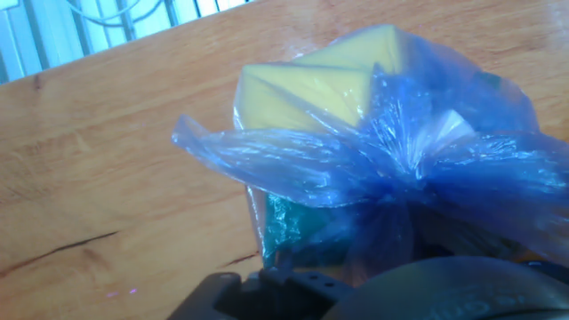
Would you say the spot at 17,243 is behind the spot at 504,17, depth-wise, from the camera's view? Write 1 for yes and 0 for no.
1
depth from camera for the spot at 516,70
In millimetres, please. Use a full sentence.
The camera sees the spot at 516,70 at a depth of 344 mm.
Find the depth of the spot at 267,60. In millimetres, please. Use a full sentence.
The distance between the lens and the spot at 267,60 is 364 mm.
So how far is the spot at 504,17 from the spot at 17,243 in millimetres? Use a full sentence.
The actual distance between the spot at 504,17 and the spot at 17,243 is close to 496 mm.
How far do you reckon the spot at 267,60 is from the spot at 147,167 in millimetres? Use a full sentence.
The spot at 267,60 and the spot at 147,167 sit about 151 mm from each other.
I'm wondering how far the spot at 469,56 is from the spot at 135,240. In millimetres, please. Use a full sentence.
As the crow flies, the spot at 135,240 to the spot at 469,56 is 345 mm.
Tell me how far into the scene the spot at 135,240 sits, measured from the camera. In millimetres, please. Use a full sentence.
The spot at 135,240 lies at roughly 383 mm from the camera.
